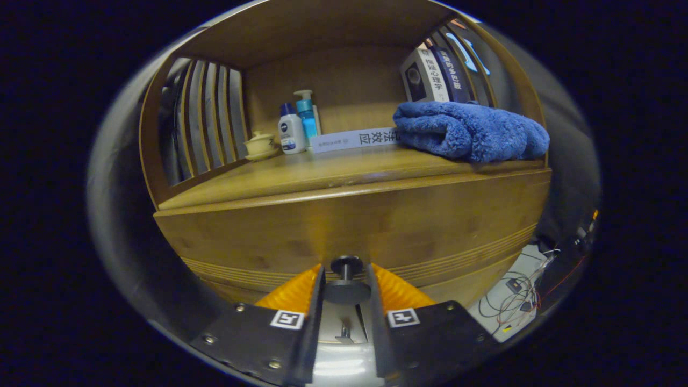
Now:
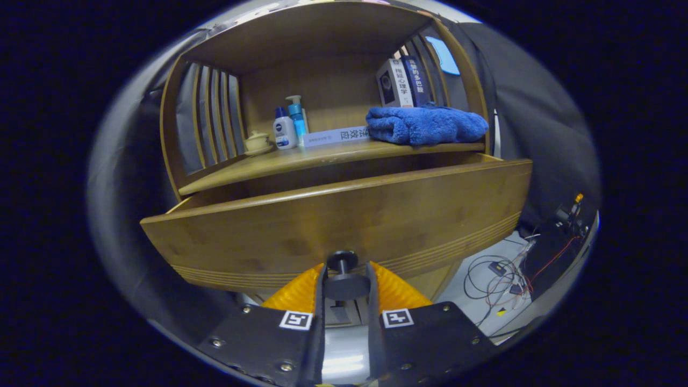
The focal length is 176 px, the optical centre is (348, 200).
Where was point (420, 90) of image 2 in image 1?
[457, 86]
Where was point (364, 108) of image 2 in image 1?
[389, 106]
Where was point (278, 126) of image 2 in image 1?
[284, 125]
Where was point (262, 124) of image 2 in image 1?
[267, 124]
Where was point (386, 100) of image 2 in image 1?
[414, 97]
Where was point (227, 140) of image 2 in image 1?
[224, 142]
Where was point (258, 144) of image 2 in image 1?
[261, 147]
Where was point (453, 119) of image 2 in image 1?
[524, 127]
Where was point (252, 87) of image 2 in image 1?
[257, 82]
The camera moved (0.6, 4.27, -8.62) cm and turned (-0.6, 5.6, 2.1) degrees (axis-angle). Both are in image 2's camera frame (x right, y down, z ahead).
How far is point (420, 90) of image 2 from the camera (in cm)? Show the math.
In image 1: (457, 86)
Lens distortion: too large to triangulate
Depth by eye: about 31.6 cm
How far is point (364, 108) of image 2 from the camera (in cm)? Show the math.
In image 1: (389, 106)
Lens distortion: too large to triangulate
Depth by eye: about 48.9 cm
